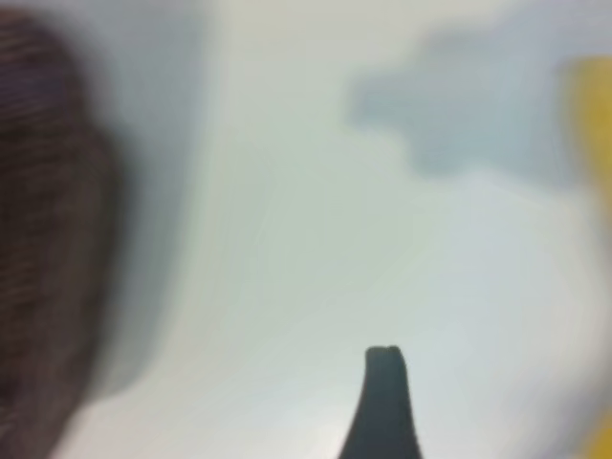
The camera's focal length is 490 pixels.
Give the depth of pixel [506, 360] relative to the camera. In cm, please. Around 26.4 centimetres
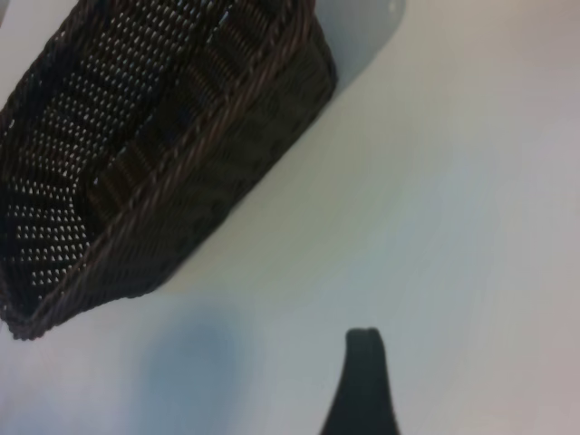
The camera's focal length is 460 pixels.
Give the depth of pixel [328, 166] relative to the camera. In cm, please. Around 34.0 centimetres
